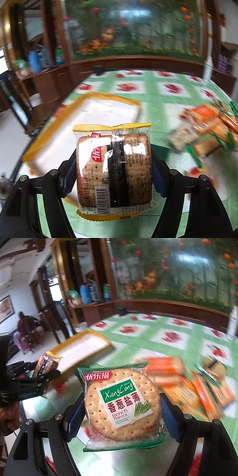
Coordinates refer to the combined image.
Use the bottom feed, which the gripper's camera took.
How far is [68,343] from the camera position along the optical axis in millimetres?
470

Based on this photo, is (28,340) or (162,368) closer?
(162,368)

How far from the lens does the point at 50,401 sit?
0.26 metres

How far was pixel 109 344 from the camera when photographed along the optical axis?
0.38 m

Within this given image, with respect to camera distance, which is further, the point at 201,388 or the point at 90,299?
the point at 90,299

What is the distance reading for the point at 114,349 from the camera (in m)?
0.41

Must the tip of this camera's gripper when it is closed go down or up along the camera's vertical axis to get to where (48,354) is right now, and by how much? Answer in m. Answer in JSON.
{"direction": "up", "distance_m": 0.052}

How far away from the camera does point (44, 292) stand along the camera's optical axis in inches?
103.96

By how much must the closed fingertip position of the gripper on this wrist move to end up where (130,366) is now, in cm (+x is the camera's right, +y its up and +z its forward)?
(0.9, 3.3, 0.5)

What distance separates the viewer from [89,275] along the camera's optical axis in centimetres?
175.9

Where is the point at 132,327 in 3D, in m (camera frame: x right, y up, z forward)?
(0.068, 0.149, 0.544)

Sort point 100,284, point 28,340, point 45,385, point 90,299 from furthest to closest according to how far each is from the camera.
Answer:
point 28,340 > point 90,299 > point 100,284 > point 45,385

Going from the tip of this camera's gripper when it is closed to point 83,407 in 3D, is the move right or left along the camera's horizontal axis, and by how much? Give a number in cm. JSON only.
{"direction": "left", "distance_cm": 3.9}

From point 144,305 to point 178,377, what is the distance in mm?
1273

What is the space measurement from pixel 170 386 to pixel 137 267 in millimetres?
1441

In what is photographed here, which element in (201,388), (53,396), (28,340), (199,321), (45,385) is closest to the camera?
(201,388)

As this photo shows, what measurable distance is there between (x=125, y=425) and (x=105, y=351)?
1.026ft

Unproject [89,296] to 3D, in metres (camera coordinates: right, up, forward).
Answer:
(-0.501, 1.014, 1.641)

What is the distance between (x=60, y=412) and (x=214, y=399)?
1.102 feet

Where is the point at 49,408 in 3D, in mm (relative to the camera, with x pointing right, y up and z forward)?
(-190, -135, 240)

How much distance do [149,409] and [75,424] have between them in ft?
0.21

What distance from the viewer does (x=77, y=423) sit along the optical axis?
7.5 centimetres

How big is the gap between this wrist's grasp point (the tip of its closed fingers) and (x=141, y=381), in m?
0.03

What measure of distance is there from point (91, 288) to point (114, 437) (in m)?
1.98

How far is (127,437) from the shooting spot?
0.08 m

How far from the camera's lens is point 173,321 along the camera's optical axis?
1.749ft

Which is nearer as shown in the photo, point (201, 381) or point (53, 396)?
point (201, 381)
